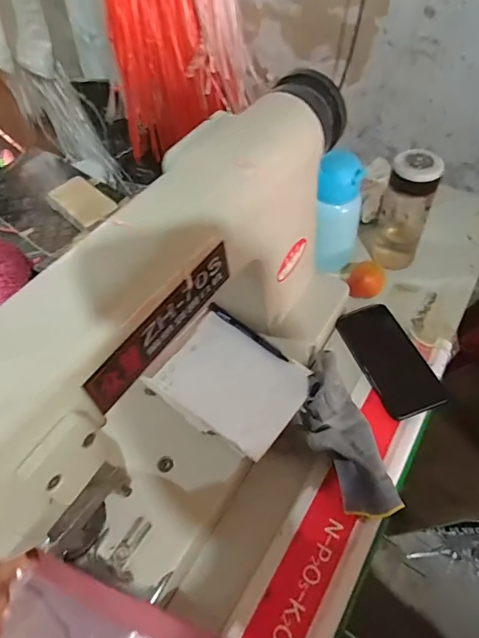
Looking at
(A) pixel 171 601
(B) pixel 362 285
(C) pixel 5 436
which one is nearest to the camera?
(C) pixel 5 436

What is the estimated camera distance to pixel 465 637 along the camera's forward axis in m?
0.895

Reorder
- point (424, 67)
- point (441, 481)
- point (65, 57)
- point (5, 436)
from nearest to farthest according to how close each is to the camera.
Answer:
point (5, 436)
point (424, 67)
point (441, 481)
point (65, 57)

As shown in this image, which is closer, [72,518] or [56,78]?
[72,518]

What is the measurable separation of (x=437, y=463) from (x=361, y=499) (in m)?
0.693

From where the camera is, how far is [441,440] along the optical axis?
1.016 metres

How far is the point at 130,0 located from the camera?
0.783 m

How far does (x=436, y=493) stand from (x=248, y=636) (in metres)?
0.785

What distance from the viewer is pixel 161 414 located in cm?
50.0

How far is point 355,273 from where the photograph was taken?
2.101 feet

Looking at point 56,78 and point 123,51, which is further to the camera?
point 56,78

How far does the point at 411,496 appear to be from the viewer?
1.051 meters

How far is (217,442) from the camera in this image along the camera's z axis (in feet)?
1.549

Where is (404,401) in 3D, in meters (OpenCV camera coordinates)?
(0.218, 0.110, 0.563)

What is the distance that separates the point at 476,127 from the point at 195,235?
2.364ft

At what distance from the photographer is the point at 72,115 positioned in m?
1.297

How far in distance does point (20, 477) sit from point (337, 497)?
32.8cm

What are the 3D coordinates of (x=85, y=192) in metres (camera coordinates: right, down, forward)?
(-0.446, -0.369, 1.274)

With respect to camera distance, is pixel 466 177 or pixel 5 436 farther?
pixel 466 177

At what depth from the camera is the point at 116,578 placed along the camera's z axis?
40.0 cm

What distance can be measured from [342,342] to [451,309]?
0.195m

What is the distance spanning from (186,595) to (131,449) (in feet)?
0.513

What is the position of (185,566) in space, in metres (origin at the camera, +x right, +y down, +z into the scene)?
(-0.051, 0.237, 0.409)
